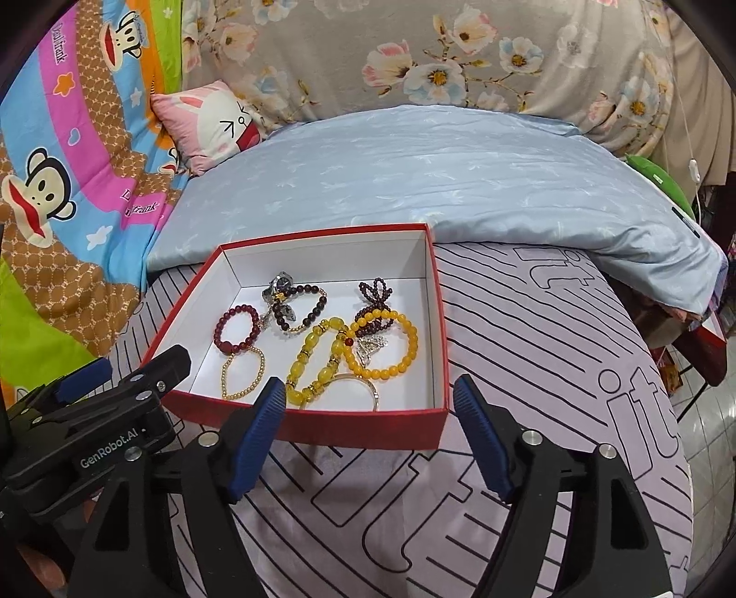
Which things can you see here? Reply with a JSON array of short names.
["box", "bracelets", "pink pillow", "light blue quilt", "floral fabric", "monkey-print fabric", "patterned bed sheet", "black gripper"]
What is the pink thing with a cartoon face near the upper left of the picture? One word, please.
Pillow
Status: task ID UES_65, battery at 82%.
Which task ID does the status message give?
The task ID is UES_65.
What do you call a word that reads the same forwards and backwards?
A palindrome
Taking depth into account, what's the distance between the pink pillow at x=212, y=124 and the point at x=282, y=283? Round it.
30 inches
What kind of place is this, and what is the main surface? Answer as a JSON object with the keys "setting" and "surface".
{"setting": "bedroom", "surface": "bed with a patterned grey sheet"}
